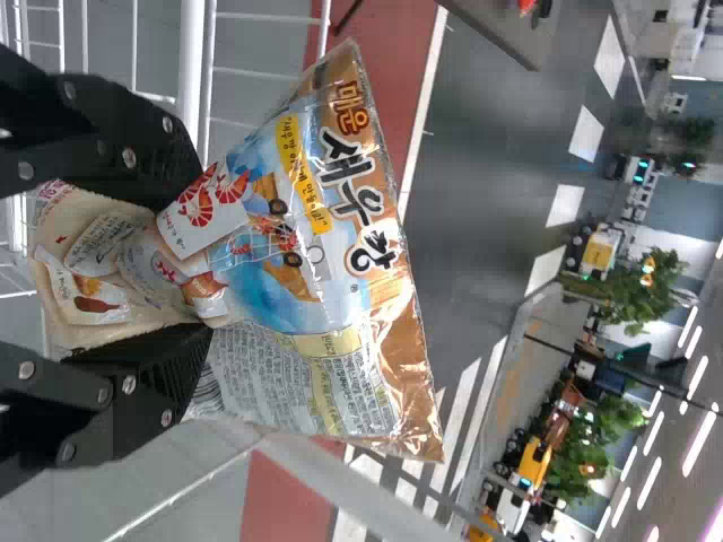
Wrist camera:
**Question:** how far the spot at pixel (573,239) from the spot at pixel (543,197)
Report lengths in m.
**Answer:** 2.36

**Question:** Out of the spot at pixel (537,175) and the spot at pixel (613,59), which is closer in?
**Answer:** spot at pixel (537,175)

**Question:** Which has more distance from the camera: the spot at pixel (543,197) or the spot at pixel (662,26)?
**Answer:** spot at pixel (662,26)

**Question:** At what distance from the camera does the spot at pixel (536,183) appear (m)?
**Answer:** 4.47

**Question:** What's the z-distance of the spot at pixel (573,239) from the camera (m)?
**Answer:** 6.81

**Question:** need distance the spot at pixel (537,175) to the spot at pixel (662,26)
Report lengths in m.
**Answer:** 3.17

